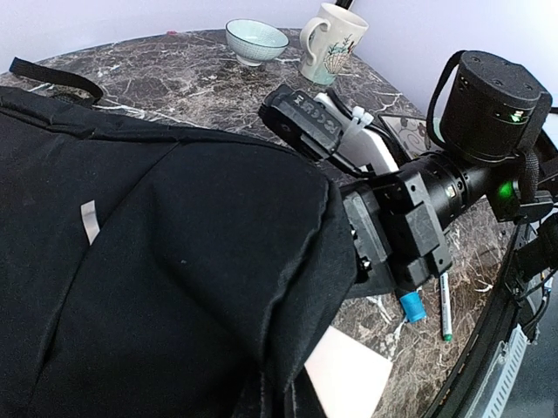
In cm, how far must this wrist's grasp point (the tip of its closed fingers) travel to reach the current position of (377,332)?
23.1

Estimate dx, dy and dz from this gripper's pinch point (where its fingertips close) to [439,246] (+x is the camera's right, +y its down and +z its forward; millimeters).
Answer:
(90, -34, 53)

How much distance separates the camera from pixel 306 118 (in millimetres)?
165

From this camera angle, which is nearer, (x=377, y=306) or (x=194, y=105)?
(x=377, y=306)

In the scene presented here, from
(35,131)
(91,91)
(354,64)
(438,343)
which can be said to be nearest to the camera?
(35,131)

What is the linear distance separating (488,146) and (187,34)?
1.806 feet

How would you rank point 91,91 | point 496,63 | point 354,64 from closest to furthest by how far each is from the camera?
point 496,63 < point 91,91 < point 354,64

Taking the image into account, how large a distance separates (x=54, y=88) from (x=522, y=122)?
51.0 cm

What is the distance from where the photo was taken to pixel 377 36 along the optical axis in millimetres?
700

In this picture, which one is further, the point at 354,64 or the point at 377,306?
the point at 354,64

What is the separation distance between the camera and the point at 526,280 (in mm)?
401

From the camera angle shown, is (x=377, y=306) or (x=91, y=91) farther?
(x=91, y=91)

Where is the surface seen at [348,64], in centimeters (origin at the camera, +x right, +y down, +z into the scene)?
(18.1, -34.5, 63.4)

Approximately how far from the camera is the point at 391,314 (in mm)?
300

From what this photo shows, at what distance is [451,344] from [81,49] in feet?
2.42

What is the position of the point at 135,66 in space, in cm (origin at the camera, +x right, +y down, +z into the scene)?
(-21.2, -22.4, 39.8)

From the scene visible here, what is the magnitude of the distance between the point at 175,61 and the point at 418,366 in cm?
54.9

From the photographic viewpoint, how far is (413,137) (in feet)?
1.69

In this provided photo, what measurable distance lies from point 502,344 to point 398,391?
0.737ft

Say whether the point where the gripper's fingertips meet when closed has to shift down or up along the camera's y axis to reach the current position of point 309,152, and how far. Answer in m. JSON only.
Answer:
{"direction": "up", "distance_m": 0.088}

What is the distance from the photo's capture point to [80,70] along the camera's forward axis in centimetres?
35.9

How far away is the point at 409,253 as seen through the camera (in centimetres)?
15.3

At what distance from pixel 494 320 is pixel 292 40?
0.69 meters

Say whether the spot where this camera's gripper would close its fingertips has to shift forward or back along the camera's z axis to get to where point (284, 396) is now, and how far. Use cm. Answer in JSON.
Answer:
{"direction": "back", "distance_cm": 2.2}

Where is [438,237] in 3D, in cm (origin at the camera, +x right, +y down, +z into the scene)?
(9.1, 1.5, 14.5)

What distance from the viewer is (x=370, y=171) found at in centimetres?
17.6

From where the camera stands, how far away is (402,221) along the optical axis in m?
0.15
